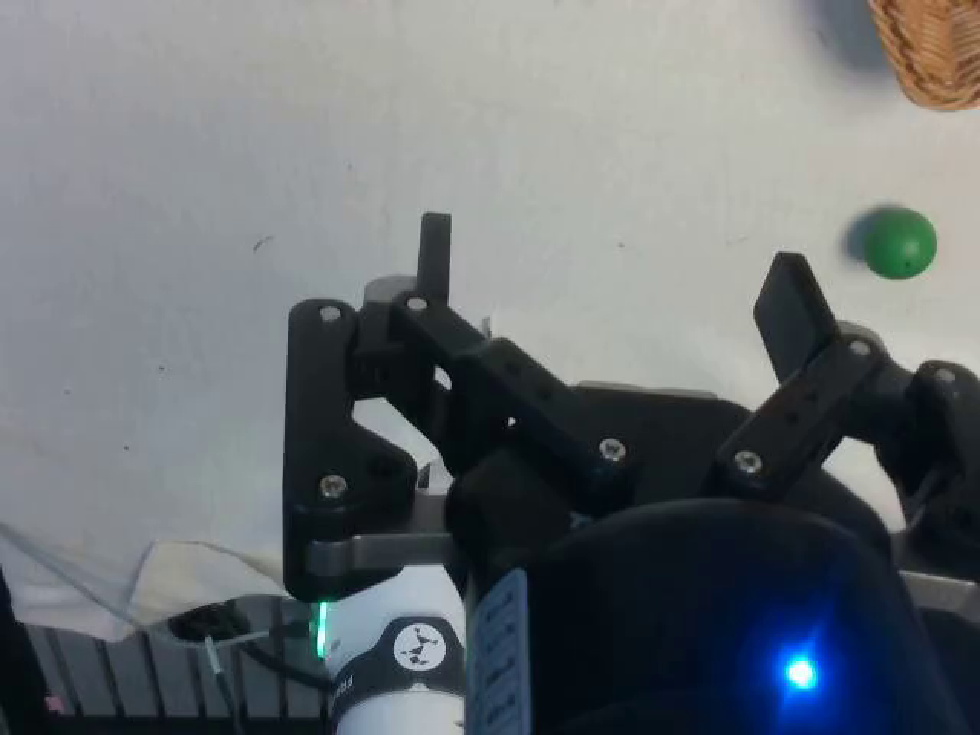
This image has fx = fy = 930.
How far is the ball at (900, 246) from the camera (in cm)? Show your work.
Actual size ≈ 4.2 cm
Endpoints: (900, 209), (900, 279)
Apparent size = 279 − 209 = 70 px
Distance = focal length × actual size / apparent size = 930 × 4.2 / 70 = 55.8 cm
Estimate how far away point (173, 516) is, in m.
0.75
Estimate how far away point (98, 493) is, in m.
0.72
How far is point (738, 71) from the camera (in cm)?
52.1
